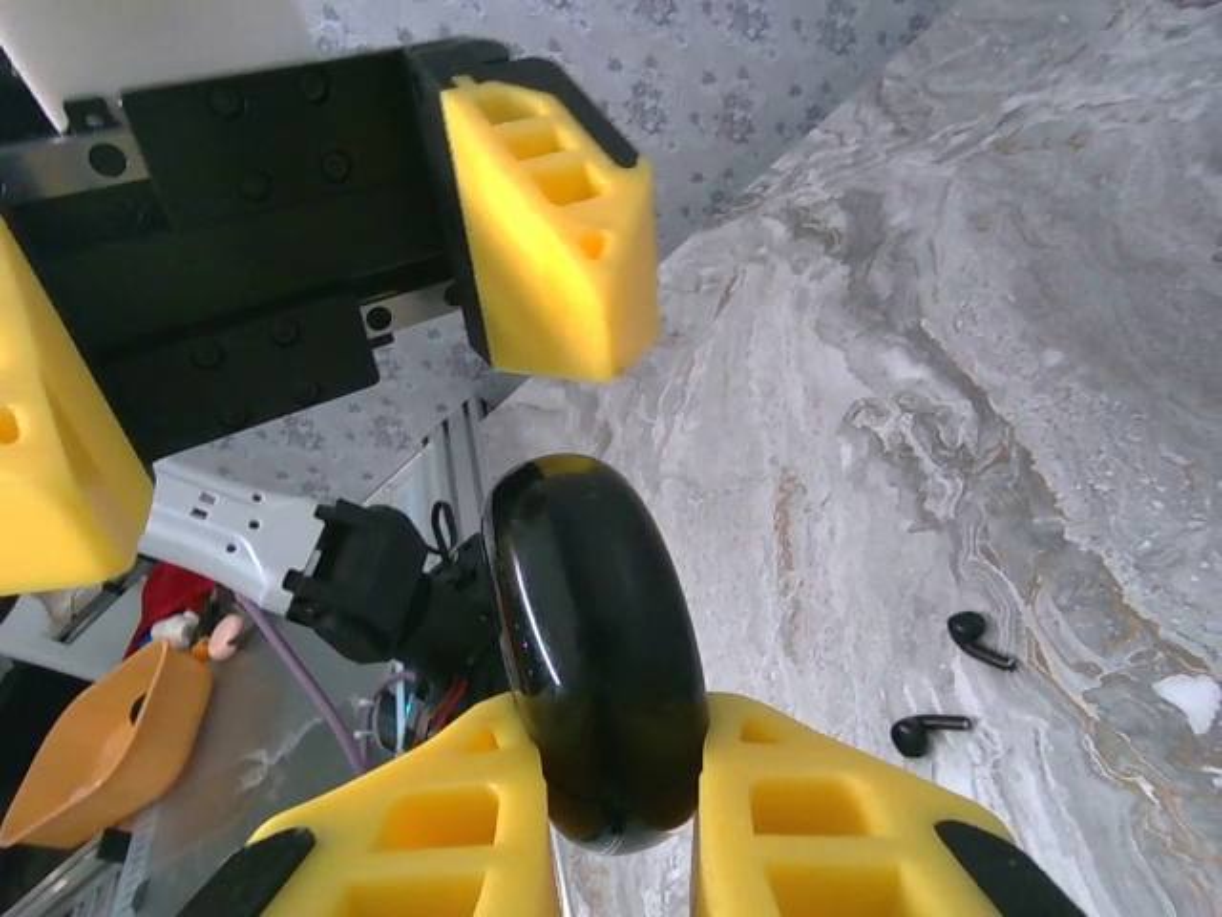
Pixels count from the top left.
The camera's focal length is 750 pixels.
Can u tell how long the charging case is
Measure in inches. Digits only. 1.7
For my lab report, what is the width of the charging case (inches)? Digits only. 0.8
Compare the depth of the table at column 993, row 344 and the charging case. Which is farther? table
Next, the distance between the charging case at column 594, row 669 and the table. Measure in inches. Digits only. 16.0
